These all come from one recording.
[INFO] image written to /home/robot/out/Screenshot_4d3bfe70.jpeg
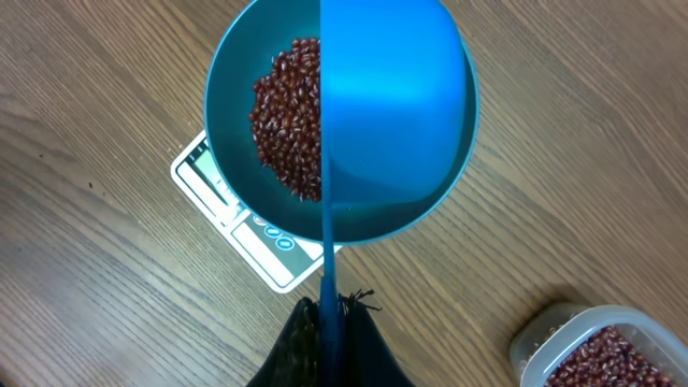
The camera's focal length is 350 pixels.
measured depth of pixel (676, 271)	31.0 centimetres
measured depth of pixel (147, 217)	32.0 centimetres
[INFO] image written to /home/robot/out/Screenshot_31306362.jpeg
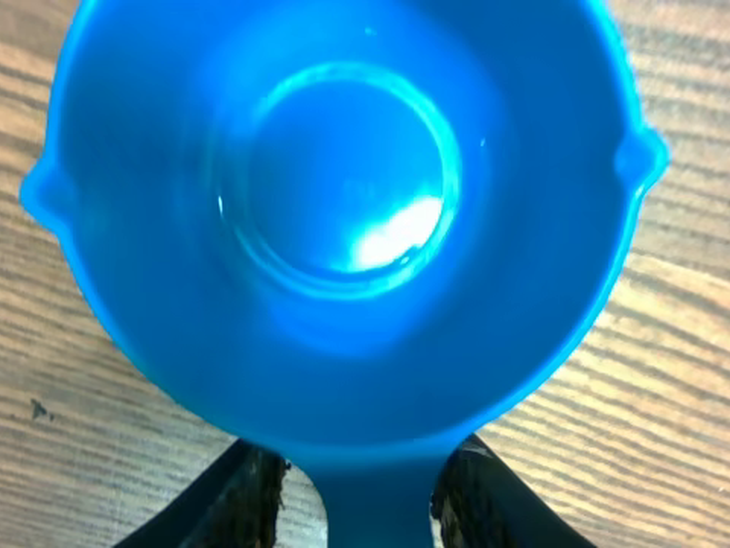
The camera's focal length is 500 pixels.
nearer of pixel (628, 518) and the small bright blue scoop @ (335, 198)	The small bright blue scoop @ (335, 198)
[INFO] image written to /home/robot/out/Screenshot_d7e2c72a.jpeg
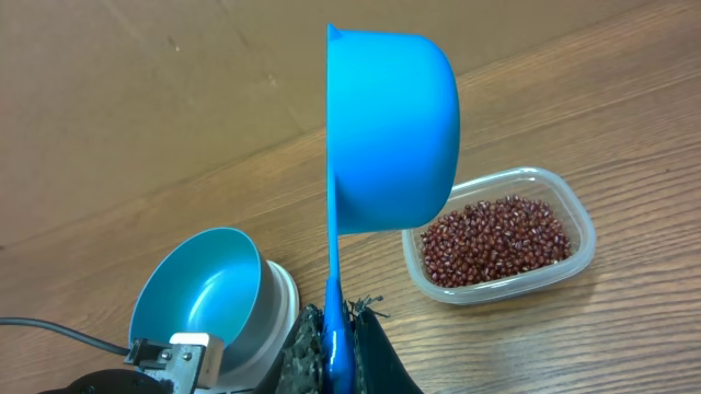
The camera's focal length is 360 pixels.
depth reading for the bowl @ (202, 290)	45.0 centimetres
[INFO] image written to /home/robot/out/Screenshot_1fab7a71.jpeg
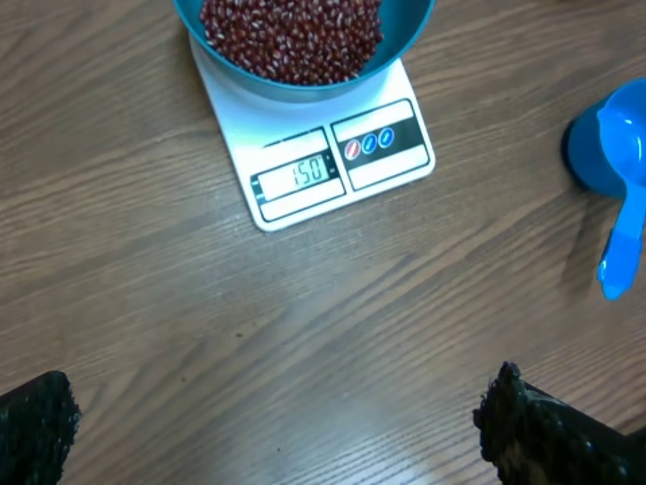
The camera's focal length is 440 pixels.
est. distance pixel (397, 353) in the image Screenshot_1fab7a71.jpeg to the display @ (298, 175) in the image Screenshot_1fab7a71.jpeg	16.0 centimetres
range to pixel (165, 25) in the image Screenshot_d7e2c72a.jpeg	50.0 centimetres
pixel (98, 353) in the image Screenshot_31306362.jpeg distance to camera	12.2 centimetres
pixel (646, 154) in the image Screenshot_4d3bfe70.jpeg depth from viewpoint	30.6 centimetres
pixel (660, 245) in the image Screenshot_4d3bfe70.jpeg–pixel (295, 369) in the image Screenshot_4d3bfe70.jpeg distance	38.6 centimetres
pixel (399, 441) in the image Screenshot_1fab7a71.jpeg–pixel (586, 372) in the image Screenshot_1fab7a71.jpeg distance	16.7 centimetres
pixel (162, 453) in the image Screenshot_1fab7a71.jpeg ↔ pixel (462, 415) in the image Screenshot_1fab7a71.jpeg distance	23.5 centimetres
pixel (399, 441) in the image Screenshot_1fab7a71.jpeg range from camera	34.5 centimetres
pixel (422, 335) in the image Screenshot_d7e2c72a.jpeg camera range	36.3 centimetres
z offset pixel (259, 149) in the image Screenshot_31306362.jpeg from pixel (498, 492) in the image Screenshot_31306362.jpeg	3.9 centimetres
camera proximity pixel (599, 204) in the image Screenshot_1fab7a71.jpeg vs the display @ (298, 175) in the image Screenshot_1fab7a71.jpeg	The display @ (298, 175) in the image Screenshot_1fab7a71.jpeg
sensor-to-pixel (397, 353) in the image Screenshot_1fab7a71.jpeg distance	35.2 centimetres
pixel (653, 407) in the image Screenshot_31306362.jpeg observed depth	13.2 centimetres
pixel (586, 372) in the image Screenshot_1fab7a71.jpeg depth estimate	37.5 centimetres
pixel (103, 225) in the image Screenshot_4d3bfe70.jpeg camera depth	32.2 centimetres
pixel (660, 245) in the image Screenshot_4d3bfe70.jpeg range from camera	31.0 centimetres
